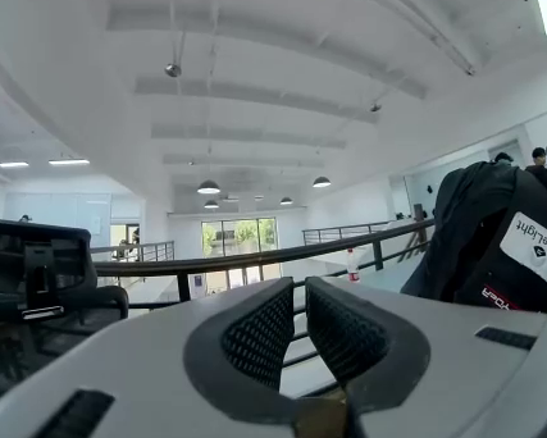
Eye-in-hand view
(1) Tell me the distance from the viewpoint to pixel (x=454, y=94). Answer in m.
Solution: 2.450
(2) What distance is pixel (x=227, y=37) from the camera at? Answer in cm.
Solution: 173.1
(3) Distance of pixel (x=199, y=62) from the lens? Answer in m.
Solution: 2.315
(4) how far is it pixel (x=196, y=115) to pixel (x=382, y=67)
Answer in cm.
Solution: 385.5
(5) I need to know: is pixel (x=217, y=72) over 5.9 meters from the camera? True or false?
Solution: false
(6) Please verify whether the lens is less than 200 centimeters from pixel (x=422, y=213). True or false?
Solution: false
